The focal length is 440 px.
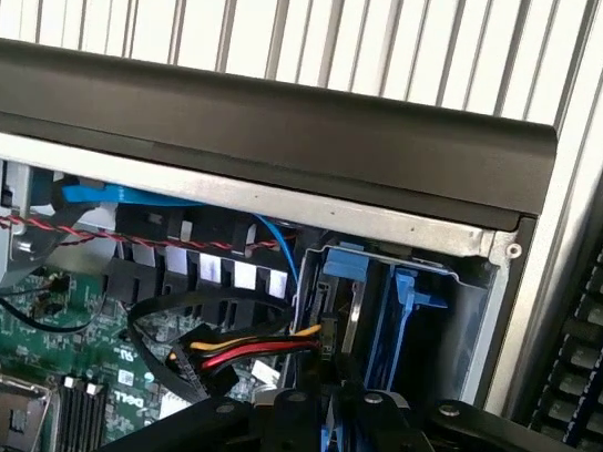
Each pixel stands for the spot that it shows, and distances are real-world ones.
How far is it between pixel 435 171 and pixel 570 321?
8.29 inches

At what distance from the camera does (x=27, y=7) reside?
0.360m

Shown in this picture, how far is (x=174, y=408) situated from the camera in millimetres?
330

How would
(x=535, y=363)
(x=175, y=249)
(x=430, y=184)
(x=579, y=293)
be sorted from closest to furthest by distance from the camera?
(x=430, y=184), (x=175, y=249), (x=579, y=293), (x=535, y=363)

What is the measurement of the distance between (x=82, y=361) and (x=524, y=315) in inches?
13.80

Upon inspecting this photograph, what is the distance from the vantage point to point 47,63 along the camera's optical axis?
17.1 cm

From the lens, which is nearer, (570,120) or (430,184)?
(430,184)

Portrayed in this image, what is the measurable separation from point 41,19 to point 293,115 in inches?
12.64

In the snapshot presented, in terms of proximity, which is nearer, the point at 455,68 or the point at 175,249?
the point at 175,249

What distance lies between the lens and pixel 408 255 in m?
0.168

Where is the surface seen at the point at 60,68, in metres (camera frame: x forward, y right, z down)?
(0.170, -0.094, -0.062)

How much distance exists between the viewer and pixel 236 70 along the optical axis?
336mm

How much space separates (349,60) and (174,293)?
0.205 meters

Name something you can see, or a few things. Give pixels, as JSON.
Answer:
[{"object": "disk", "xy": [344, 448]}]

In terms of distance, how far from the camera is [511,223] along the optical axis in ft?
0.477

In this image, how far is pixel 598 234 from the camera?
0.286 m

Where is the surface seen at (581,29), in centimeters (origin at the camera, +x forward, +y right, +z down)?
(29.6, 18.5, -13.0)

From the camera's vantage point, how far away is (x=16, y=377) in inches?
14.49
